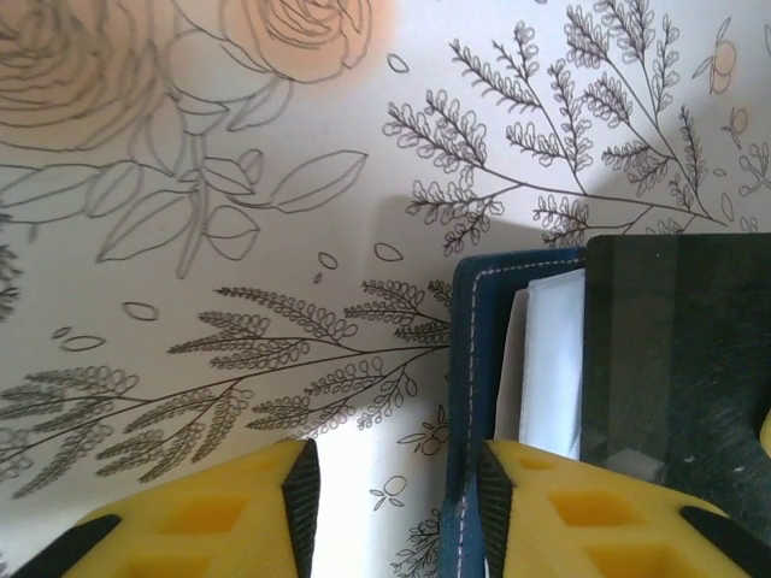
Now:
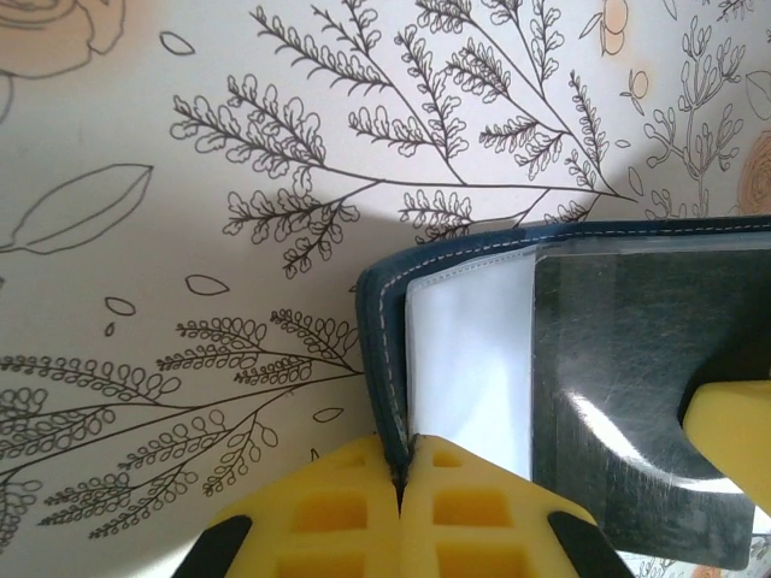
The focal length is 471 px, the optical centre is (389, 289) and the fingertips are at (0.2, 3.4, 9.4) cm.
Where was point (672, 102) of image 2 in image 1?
[767, 139]
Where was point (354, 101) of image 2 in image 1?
[512, 117]
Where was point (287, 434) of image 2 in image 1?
[424, 388]
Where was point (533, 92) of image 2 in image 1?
[648, 121]
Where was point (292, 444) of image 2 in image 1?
[426, 397]
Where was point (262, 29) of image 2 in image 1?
[455, 56]
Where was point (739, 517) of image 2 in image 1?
out of view
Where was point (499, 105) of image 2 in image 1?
[620, 130]
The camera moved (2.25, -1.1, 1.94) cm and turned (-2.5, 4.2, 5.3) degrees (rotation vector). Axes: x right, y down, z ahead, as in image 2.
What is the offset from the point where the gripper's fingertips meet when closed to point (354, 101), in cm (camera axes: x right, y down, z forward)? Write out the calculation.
Same point in image 1: (512, 117)
Lens distortion: small
With the camera's turn undone = (512, 117) rotated by (2.5, -4.2, -5.3) degrees = (460, 87)
Shift in x = 460 - 354 = 106 px
Pixels from centre = 460 - 389 = 71 px
Depth = (focal length * move right - pixels from centre * move ahead) / shift = (471 * 2.25 - 71 * 1.94) / 106 = (1059.75 - 137.74) / 106 = 922.01 / 106 = 8.7 cm
Right of the camera = (x - centre x) * depth / focal length = (354 - 389) * 8.7 / 471 = -0.6 cm
Down from the camera = (y - centre y) * depth / focal length = (101 - 289) * 8.7 / 471 = -3.5 cm
From the fingertips = (right, down, depth) - fingertips = (-0.6, -3.5, 8.7) - (0.2, 3.4, 9.4) = (-0.8, -6.9, -0.7) cm
Is that point where the fingertips would close? no
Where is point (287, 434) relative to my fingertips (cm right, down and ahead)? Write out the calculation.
Same point in image 1: (424, 388)
Lens distortion: small
With the camera's turn undone = (424, 388) rotated by (2.5, -4.2, -5.3) degrees = (397, 364)
Shift in x = 397 - 287 = 110 px
Pixels from centre = 397 - 389 = 8 px
Depth = (focal length * move right - pixels from centre * move ahead) / shift = (471 * 2.25 - 8 * 1.94) / 110 = (1059.75 - 15.52) / 110 = 1044.23 / 110 = 9.5 cm
Right of the camera = (x - centre x) * depth / focal length = (287 - 389) * 9.5 / 471 = -2.1 cm
Down from the camera = (y - centre y) * depth / focal length = (434 - 289) * 9.5 / 471 = 2.9 cm
From the fingertips = (right, down, depth) - fingertips = (-2.1, 2.9, 9.5) - (0.2, 3.4, 9.4) = (-2.3, -0.5, 0.1) cm
Is that point where the fingertips would close? maybe
